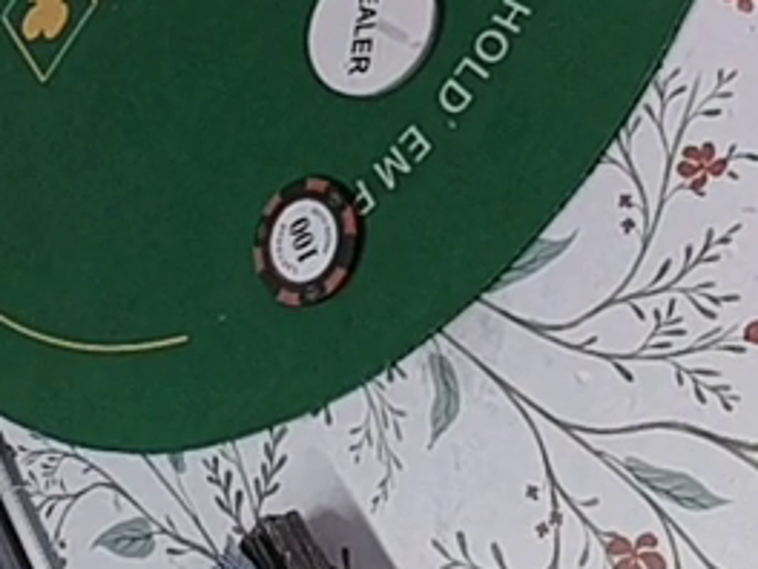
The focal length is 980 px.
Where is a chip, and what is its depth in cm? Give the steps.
Position in the image: (311, 231)
Endpoints: (287, 305), (329, 180)
Size in pixels = sqrt((329 - 287)^2 + (305 - 180)^2) = 132 px
True size ≈ 4.1 cm
Depth = focal length * true size / size in pixels = 980 * 4.1 / 132 = 30.4 cm
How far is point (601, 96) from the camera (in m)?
0.27
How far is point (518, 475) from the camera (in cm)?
25.4
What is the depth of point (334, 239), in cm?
29.7
